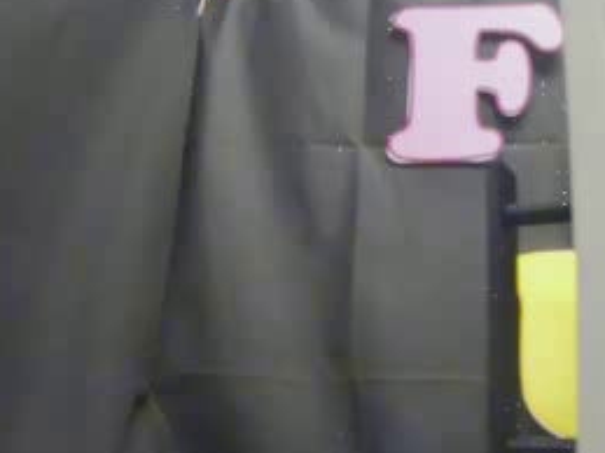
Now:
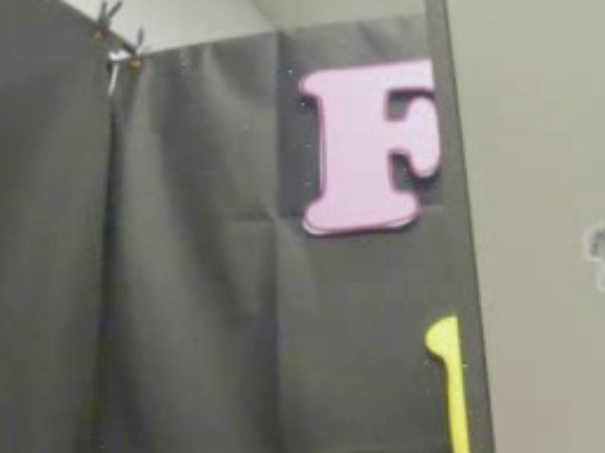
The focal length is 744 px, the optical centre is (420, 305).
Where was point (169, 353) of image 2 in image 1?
[242, 271]
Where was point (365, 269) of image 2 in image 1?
[445, 200]
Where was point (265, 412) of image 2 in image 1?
[334, 335]
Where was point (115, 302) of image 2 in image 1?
[191, 218]
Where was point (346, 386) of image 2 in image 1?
[419, 313]
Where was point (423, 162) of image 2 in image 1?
[511, 102]
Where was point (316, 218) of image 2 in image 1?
[400, 147]
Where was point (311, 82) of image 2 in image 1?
[404, 18]
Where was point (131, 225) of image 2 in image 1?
[214, 143]
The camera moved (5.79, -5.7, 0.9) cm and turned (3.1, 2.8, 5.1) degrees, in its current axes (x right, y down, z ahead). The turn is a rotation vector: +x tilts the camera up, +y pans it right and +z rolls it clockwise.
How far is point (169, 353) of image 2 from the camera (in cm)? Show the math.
Same point in image 1: (242, 271)
Lens distortion: too large to triangulate
Depth by eye ≈ 112.6 cm
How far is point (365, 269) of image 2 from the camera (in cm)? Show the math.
Same point in image 1: (445, 200)
Lens distortion: too large to triangulate
Depth by eye ≈ 114.7 cm
